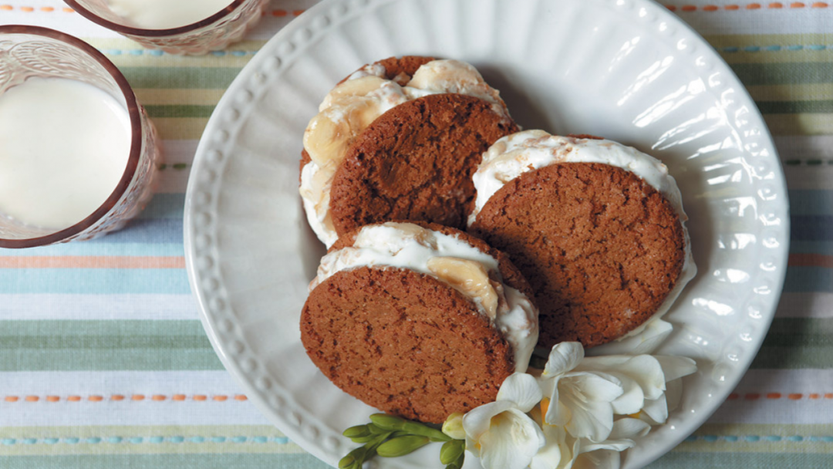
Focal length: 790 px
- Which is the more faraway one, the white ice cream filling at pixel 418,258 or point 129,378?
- Point 129,378.
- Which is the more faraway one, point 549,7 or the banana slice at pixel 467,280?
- Point 549,7.
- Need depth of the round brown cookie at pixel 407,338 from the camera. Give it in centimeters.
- 27.5 centimeters.
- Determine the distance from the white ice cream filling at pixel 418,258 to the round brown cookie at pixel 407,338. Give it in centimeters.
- 3.2 centimeters.
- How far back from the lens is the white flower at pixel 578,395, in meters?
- 0.273 meters.
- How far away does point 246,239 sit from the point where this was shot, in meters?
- 0.298 meters.
